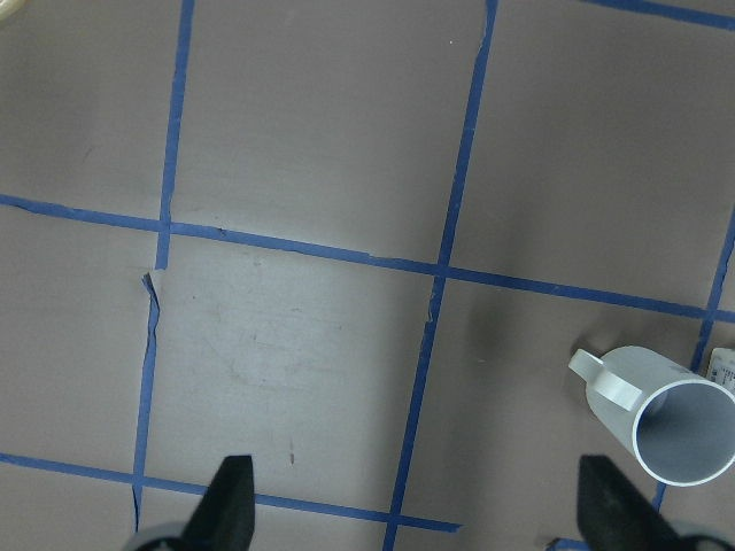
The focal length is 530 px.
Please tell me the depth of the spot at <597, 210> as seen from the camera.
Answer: ~45.4 centimetres
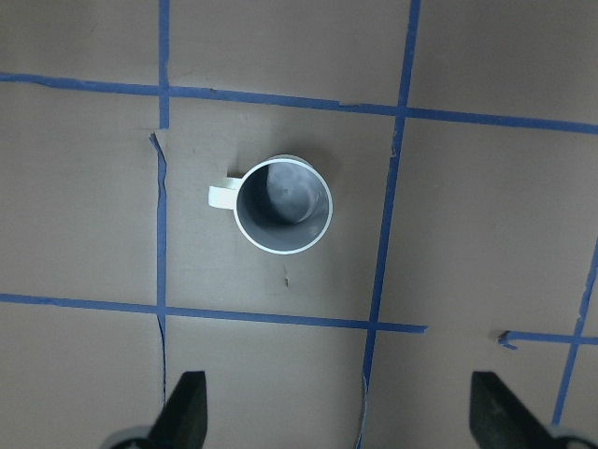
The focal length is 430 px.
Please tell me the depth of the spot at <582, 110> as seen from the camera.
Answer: ~44.5 centimetres
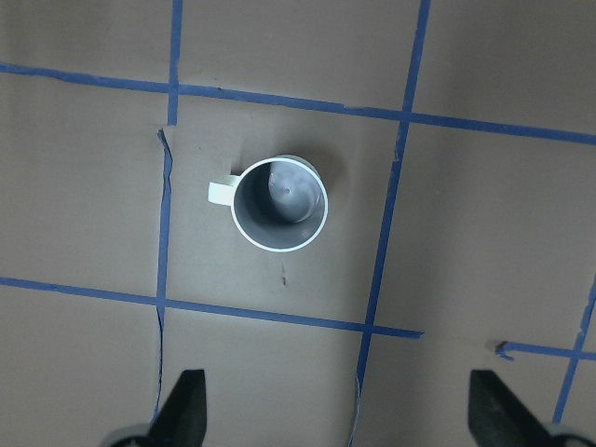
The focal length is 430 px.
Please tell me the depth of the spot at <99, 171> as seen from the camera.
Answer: ~46.7 centimetres
